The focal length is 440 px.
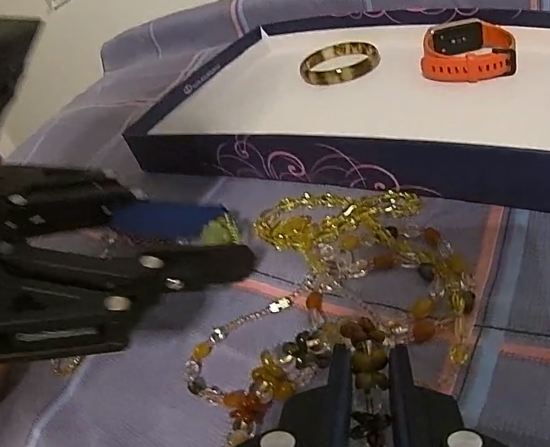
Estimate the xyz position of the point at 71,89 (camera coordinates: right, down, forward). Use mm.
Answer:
(-470, -300, 878)

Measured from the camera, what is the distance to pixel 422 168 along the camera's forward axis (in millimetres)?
183

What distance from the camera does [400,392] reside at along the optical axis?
3.63 inches

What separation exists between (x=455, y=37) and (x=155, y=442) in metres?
0.31

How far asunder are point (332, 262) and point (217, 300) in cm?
5.6

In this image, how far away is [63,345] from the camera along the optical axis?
0.424 feet

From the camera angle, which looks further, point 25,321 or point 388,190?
point 388,190

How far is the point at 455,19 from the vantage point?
292 millimetres

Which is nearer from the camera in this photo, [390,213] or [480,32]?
[390,213]

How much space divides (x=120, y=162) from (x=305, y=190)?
0.19 meters

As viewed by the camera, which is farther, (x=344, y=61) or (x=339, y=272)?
(x=344, y=61)

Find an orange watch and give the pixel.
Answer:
[468, 52]

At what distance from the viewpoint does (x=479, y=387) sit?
124mm

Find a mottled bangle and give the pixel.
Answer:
[339, 66]

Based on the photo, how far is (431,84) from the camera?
26.6 centimetres

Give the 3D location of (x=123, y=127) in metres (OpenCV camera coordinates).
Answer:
(-0.150, -0.093, 0.401)

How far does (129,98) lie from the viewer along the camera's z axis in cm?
45.7

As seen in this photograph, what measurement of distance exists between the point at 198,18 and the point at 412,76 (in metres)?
0.36

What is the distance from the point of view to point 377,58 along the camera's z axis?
0.31 m
